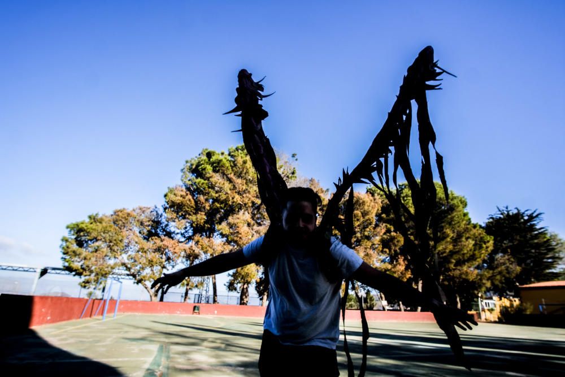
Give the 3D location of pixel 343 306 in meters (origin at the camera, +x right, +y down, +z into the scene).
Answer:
(0.36, 0.70, 1.84)

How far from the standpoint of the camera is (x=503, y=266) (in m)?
31.9

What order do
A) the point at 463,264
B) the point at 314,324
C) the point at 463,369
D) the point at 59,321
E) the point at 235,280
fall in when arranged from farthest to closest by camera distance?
1. the point at 463,264
2. the point at 235,280
3. the point at 59,321
4. the point at 463,369
5. the point at 314,324

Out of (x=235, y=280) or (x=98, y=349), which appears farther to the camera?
(x=235, y=280)

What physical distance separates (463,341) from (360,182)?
1124 cm

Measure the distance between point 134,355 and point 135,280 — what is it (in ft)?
66.1

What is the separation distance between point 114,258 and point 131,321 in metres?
11.3

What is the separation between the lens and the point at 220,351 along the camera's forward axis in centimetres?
639

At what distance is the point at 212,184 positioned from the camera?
997 inches

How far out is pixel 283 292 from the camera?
159 cm

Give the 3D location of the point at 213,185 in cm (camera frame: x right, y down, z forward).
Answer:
(-558, -28, 2527)

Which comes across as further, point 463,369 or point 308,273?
point 463,369

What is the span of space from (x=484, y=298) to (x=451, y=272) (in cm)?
1407

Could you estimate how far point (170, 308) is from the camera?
77.3 feet

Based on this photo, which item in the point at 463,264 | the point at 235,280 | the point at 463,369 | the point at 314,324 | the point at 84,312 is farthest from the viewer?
the point at 463,264

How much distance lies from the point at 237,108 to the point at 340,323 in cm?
2250

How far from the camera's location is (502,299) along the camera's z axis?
29.1 m

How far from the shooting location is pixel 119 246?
24.1 meters

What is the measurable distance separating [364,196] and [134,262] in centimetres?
1953

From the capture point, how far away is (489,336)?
40.6 ft

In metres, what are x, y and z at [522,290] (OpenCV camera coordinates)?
(22.51, 9.55, 29.16)

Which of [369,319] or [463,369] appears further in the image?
[369,319]

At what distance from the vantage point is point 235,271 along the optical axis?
23.1m
